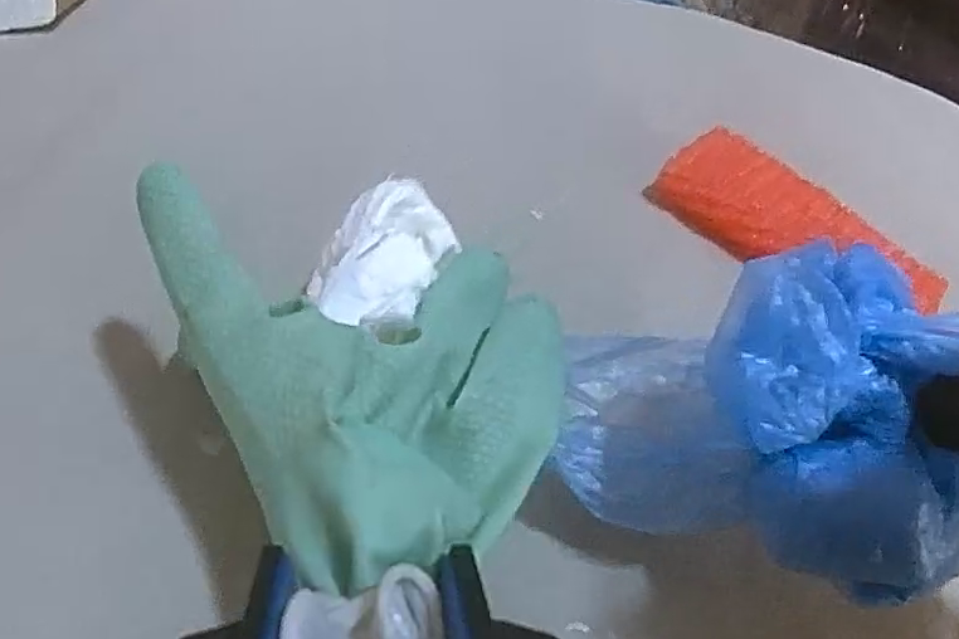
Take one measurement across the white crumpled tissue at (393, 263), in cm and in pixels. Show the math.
Physical span: about 2.9 cm
Endpoints: (339, 227), (428, 287)
Span in pixels = sqrt((428 - 339)^2 + (287 - 227)^2) = 107 px
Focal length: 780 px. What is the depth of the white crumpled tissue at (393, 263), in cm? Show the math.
Distance = focal length * physical span / span in pixels = 780 * 2.9 / 107 = 21.1 cm
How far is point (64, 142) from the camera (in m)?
0.30
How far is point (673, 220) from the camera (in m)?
0.29
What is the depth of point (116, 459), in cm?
19.9
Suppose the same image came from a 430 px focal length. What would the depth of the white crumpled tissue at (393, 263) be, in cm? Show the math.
Distance = focal length * physical span / span in pixels = 430 * 2.9 / 107 = 11.7 cm
